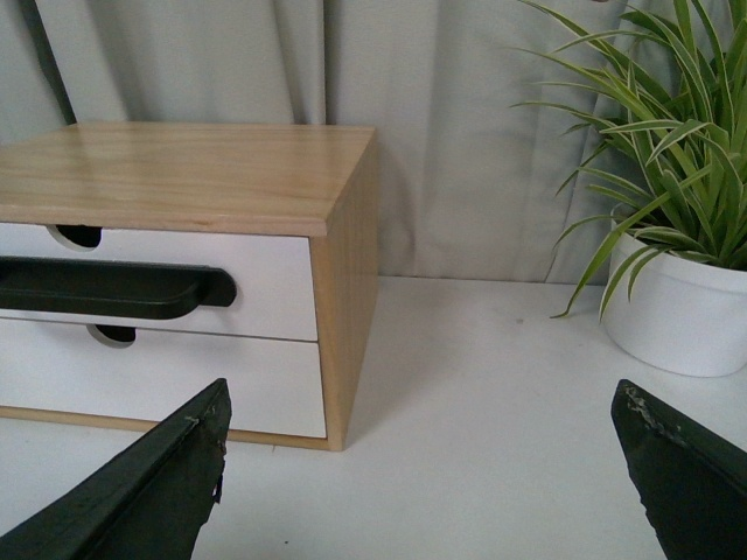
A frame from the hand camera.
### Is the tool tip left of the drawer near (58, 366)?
No.

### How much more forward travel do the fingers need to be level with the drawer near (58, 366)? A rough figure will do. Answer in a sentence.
Only counting the approach direction, the drawer near (58, 366) is forward of the fingertip plane by 0.22 metres.

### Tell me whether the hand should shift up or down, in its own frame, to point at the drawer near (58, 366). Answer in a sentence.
For pointing at the drawer near (58, 366), the required vertical shift in the gripper frame is down.

